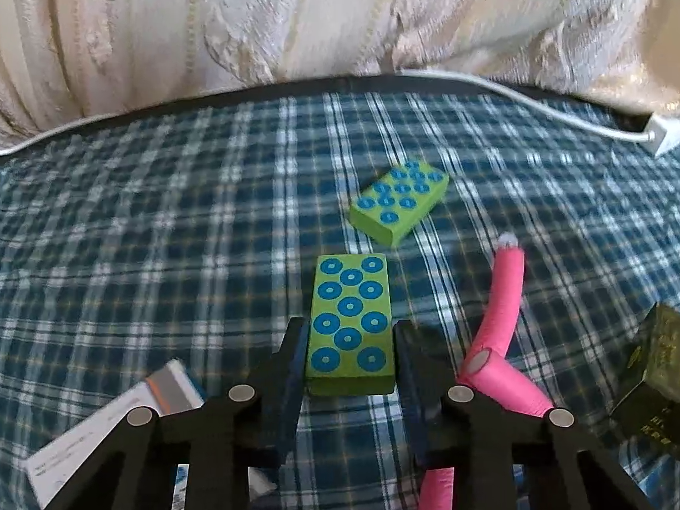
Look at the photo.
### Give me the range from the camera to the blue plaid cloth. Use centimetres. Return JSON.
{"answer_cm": 16.8}

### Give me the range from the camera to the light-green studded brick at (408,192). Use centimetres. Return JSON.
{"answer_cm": 18.9}

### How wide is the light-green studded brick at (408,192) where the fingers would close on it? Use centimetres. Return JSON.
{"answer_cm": 3.3}

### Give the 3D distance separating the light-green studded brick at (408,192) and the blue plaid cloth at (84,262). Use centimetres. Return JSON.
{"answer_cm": 20.5}

